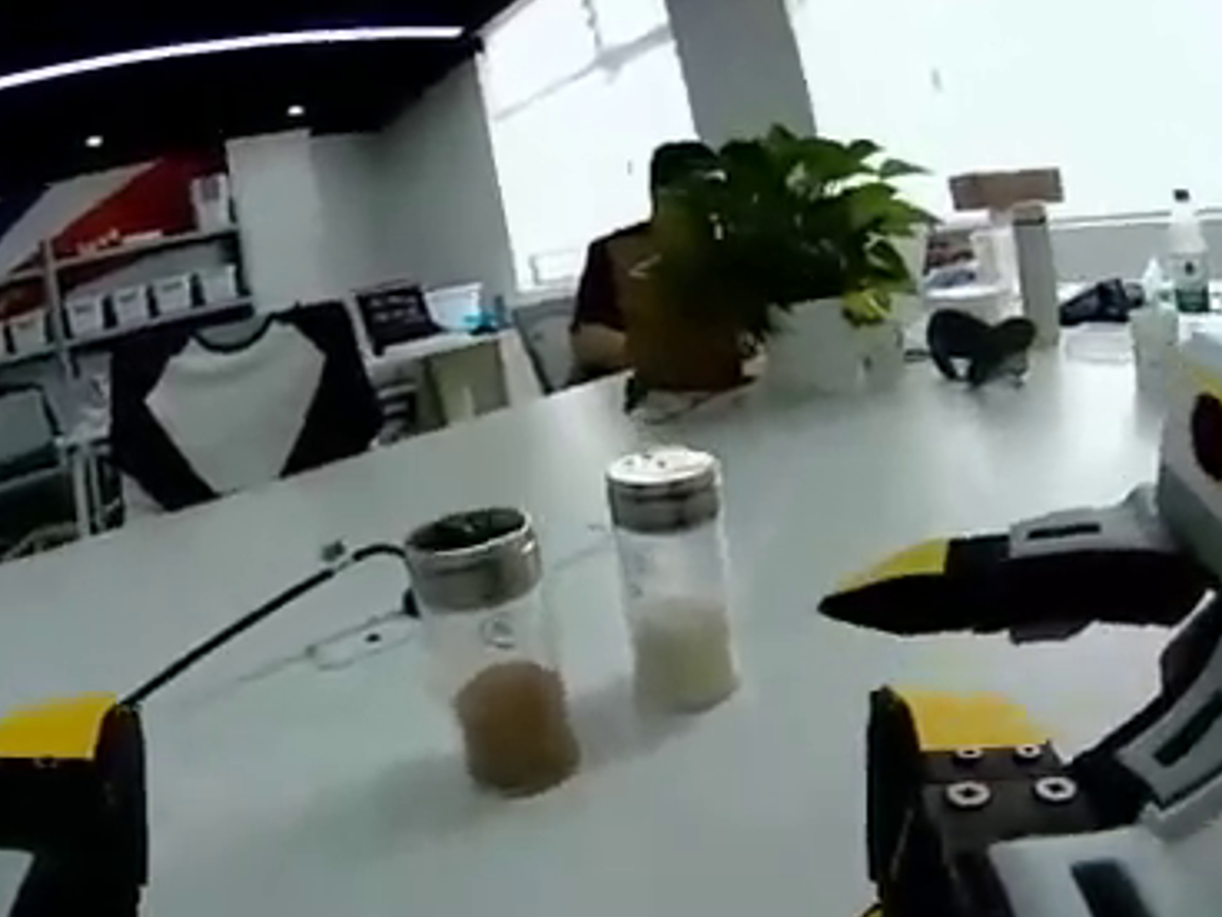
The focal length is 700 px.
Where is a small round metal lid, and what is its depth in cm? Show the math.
Location: (662, 490)
Edge pixels: (609, 488), (718, 488)
Apparent size = 718 - 609 = 109 px
Real size ≈ 4.9 cm
Depth = focal length × real size / apparent size = 700 × 4.9 / 109 = 31.5 cm
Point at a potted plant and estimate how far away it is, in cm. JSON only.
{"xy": [795, 234], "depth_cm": 83.9}
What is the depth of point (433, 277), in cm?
530.9
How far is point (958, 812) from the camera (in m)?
0.065
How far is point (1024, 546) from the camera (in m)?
0.171
